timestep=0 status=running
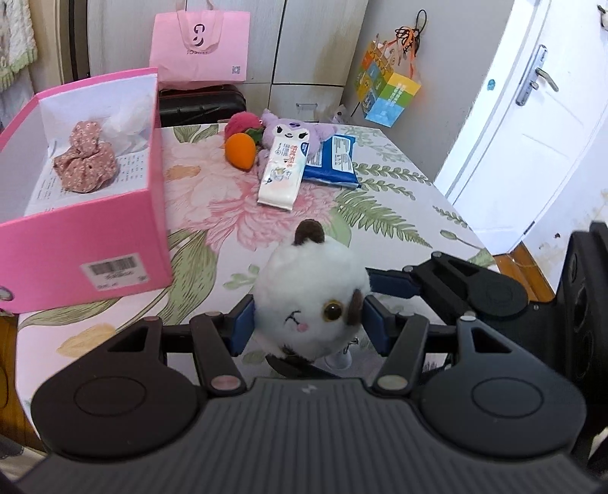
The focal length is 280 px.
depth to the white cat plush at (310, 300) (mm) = 135
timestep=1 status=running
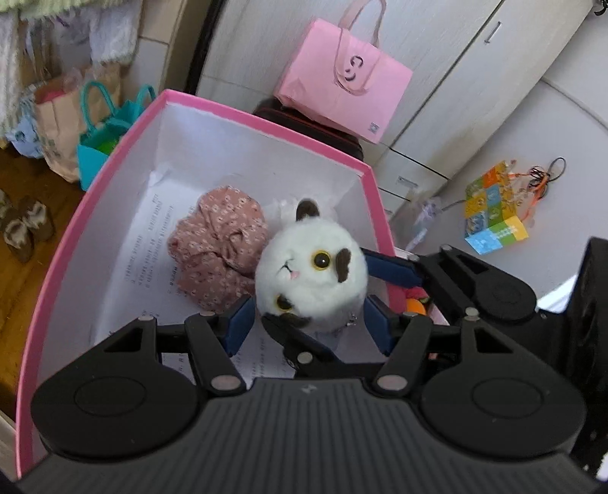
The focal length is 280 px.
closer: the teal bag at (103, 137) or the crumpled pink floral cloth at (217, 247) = crumpled pink floral cloth
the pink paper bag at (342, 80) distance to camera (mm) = 663
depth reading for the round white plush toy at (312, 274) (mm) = 145
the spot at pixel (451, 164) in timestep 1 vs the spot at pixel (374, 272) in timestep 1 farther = spot at pixel (451, 164) in timestep 1
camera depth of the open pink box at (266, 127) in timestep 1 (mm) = 228
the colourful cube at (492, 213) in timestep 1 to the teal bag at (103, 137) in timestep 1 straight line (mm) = 1182
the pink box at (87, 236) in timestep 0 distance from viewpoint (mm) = 142
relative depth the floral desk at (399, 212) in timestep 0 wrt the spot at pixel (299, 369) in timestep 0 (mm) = 218
